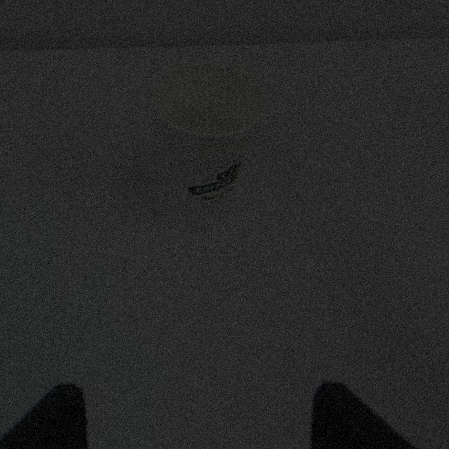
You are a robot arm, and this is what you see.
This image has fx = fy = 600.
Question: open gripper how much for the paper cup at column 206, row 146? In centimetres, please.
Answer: ~7.2 cm

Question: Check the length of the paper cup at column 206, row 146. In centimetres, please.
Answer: ~13.1 cm

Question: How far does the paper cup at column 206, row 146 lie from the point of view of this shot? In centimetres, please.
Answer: ~41.9 cm

